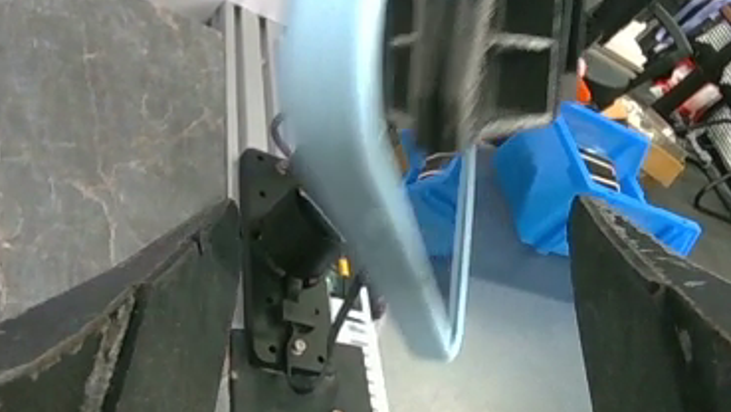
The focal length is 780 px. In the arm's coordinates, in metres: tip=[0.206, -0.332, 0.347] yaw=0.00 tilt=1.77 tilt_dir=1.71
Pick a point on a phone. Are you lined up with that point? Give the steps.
Phone: at (363, 54)
Where the gripper would land if it went straight down: below the image
Offset right in the image ≈ -0.035 m
Offset up in the image ≈ -0.031 m (as if seen from straight overhead; perspective puts the point's pixel above the landing spot)
Image right, in the arm's axes = (cos(yaw), sin(yaw)) = (cos(0.00), sin(0.00)) = (1.000, 0.000)
Image up, in the arm's axes = (-sin(yaw), cos(yaw)) = (0.000, 1.000)
Move = offset right × image right + offset up × image up = -0.035 × (1.000, 0.000) + (-0.031) × (0.000, 1.000) = (-0.035, -0.031) m
Goal = tip + move = (0.206, -0.332) + (-0.035, -0.031) = (0.171, -0.363) m
Distance to move = √((-0.035)² + (-0.031)²) = 0.047 m
Lined up (within 0.02 m)? 0.047 ≥ 0.02, so no
